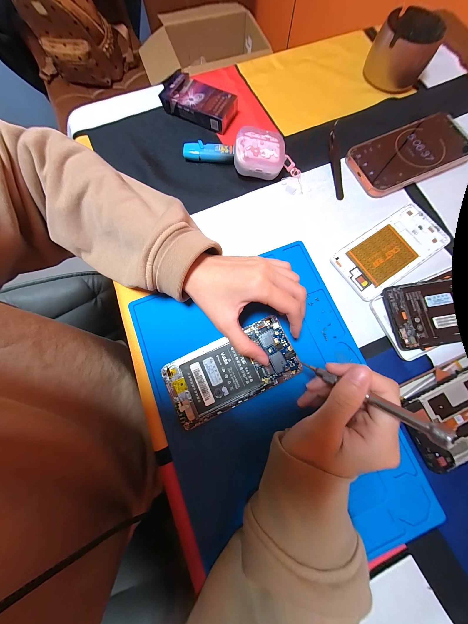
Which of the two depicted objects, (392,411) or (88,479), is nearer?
(392,411)

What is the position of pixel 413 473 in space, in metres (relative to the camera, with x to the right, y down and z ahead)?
(0.181, 0.163, 0.200)

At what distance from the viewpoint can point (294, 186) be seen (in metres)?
0.271

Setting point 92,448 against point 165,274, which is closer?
point 165,274

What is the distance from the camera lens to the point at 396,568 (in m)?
0.184

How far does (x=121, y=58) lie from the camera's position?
2.468 ft

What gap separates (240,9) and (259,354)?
1171 mm

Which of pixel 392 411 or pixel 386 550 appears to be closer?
pixel 392 411

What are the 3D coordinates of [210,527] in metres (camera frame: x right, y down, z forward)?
(-0.023, 0.207, 0.189)

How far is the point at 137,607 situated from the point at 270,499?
41.7cm

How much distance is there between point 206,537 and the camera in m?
0.187

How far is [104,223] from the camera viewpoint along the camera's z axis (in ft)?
0.689

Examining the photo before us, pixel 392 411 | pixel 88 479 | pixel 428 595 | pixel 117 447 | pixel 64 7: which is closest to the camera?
pixel 392 411

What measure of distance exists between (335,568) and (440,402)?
18.1cm

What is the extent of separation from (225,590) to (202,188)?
420mm

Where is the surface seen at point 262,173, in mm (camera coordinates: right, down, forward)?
(39, -185, 264)

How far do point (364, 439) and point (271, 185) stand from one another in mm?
299

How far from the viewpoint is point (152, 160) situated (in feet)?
0.928

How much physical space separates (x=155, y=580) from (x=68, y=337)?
1.494 feet

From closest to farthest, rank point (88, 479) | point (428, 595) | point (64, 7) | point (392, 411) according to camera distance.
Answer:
point (392, 411) → point (428, 595) → point (88, 479) → point (64, 7)

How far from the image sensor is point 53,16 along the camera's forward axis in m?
0.571

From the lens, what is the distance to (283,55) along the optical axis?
326mm

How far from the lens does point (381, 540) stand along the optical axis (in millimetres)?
187
